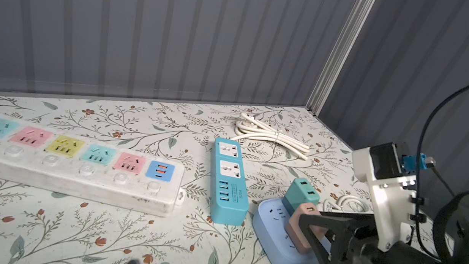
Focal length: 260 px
Does the blue power strip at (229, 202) have a width below 100mm?
1. Yes 2. No
1.
To reach the teal plug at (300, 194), which way would the blue power strip need to slide across the image, right or left?
1. left 2. right
2.
